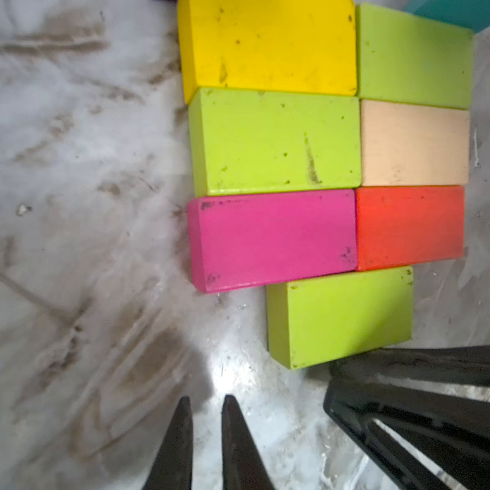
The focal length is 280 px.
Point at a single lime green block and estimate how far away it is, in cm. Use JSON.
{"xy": [339, 315], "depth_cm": 10.2}
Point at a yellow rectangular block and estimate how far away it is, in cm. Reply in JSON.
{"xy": [269, 46], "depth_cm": 8.6}
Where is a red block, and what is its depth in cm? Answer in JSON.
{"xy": [409, 227], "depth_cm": 11.0}
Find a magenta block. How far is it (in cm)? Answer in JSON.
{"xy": [272, 239], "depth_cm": 9.1}
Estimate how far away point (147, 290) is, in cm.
9.4
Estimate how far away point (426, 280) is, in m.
0.136
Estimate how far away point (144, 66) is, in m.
0.089
